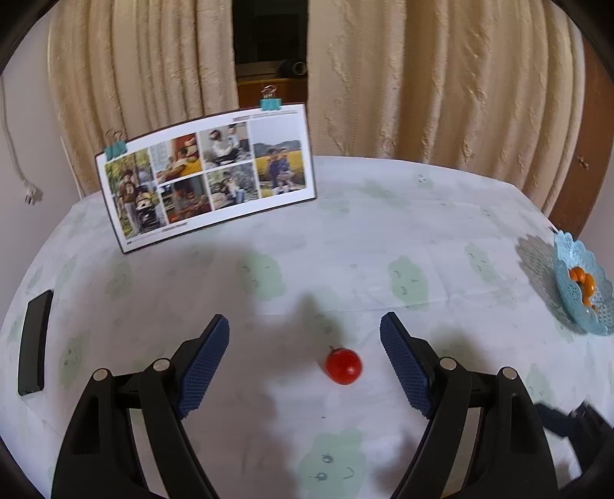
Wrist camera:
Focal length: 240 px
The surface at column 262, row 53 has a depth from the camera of 561 millimetres.
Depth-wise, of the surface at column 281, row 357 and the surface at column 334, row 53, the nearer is the surface at column 281, row 357.
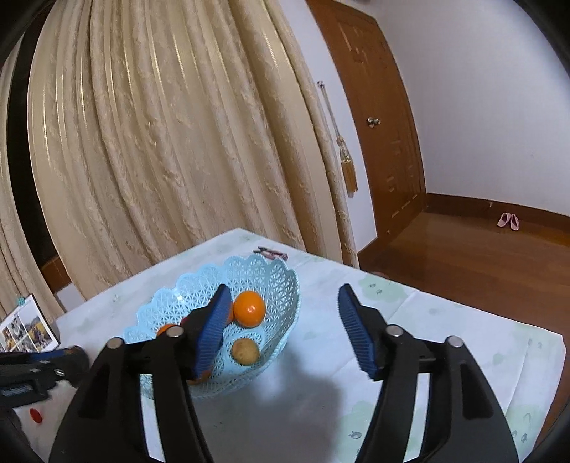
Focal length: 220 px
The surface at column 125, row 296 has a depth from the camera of 404 millimetres.
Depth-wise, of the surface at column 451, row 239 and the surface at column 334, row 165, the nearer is the surface at column 334, row 165.
